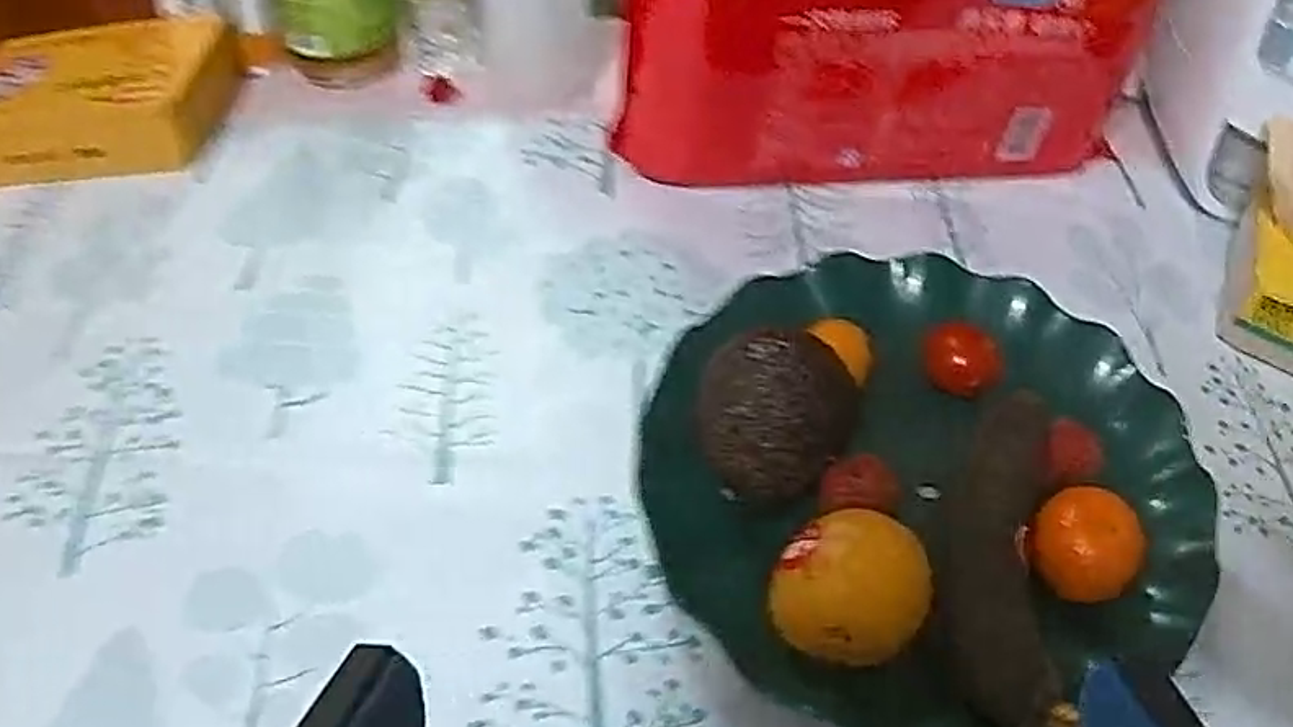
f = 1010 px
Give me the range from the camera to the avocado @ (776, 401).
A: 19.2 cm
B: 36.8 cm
B
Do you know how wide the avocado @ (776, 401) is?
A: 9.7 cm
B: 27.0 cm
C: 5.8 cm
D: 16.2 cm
C
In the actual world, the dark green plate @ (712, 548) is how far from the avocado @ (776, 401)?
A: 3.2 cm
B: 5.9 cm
B
